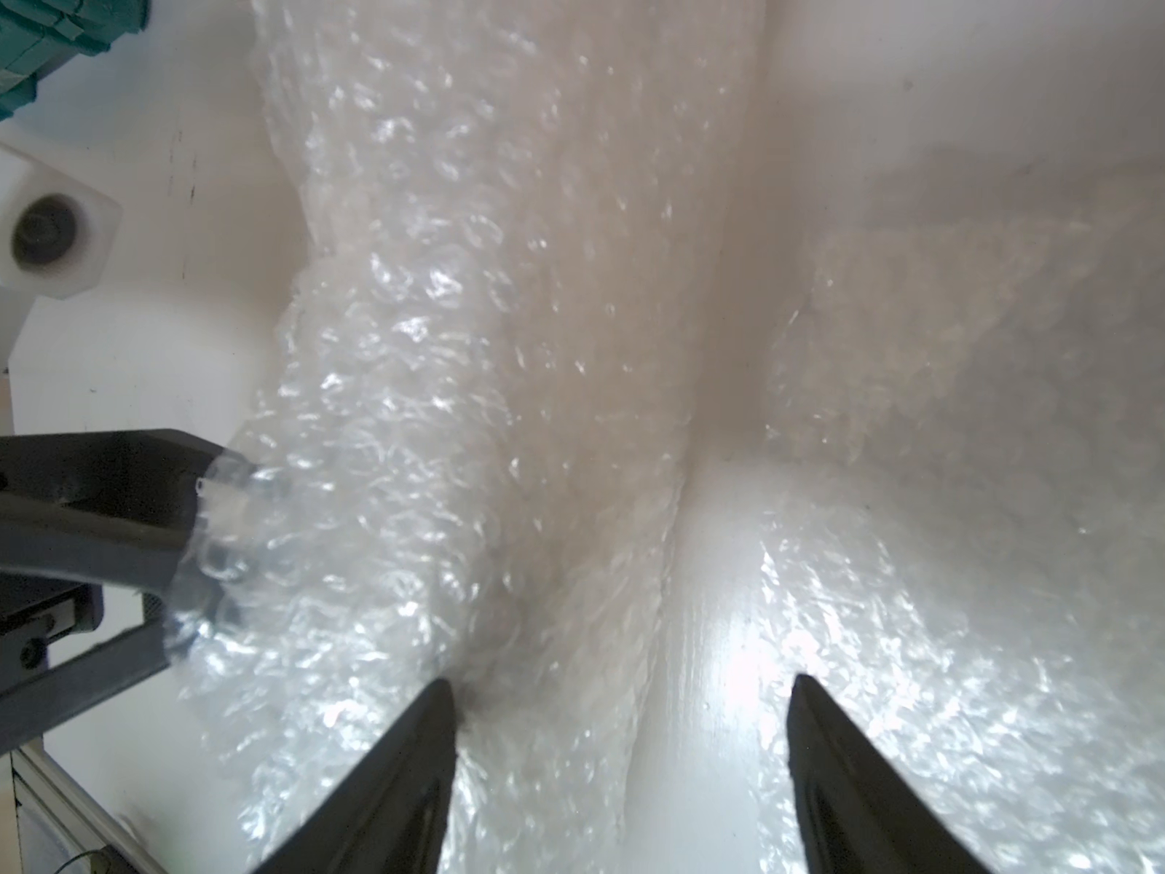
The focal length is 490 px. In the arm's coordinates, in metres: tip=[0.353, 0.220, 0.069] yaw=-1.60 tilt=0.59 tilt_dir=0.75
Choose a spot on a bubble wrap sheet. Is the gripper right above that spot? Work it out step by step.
Bubble wrap sheet: at (1033, 556)
Where the gripper would land: (698, 597)
Offset right in the picture ≈ 0.079 m
Offset up in the picture ≈ 0.023 m
Picture right, in the arm's axes = (cos(yaw), sin(yaw)) = (cos(-1.60), sin(-1.60)) = (-0.029, -1.000)
Picture up, in the arm's axes = (-sin(yaw), cos(yaw)) = (1.000, -0.029)
Move = offset right × picture right + offset up × picture up = 0.079 × (-0.029, -1.000) + 0.023 × (1.000, -0.029) = (0.021, -0.080) m
Goal = tip + move = (0.353, 0.220) + (0.021, -0.080) = (0.374, 0.140) m
Distance to move = √(0.021² + (-0.080)²) = 0.083 m
Lined up (within 0.02 m)? 0.083 ≥ 0.02, so no
